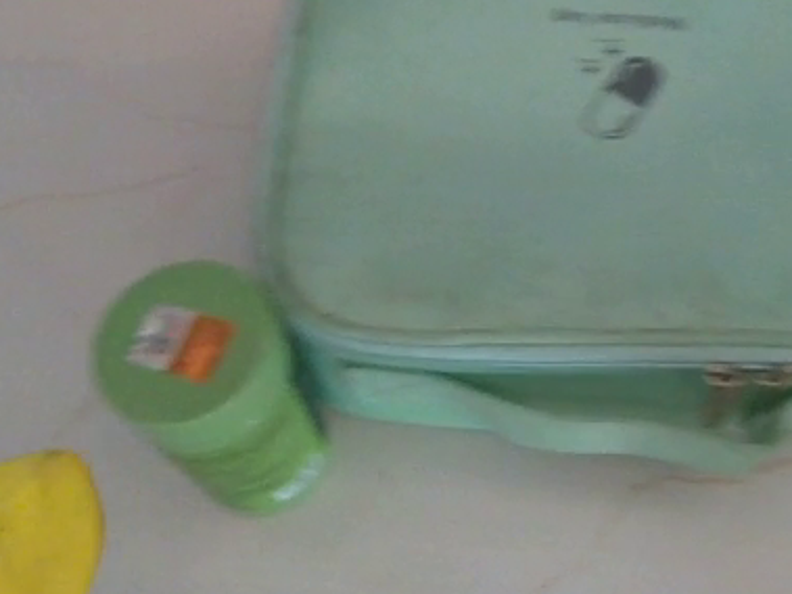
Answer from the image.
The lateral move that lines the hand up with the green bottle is 3.3 in to the left.
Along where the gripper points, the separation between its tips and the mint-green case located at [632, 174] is 7.4 in.
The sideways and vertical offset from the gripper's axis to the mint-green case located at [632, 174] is 1.8 in to the right and 1.9 in down.
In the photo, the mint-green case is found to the right of the gripper.
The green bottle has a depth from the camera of 8.8 in.
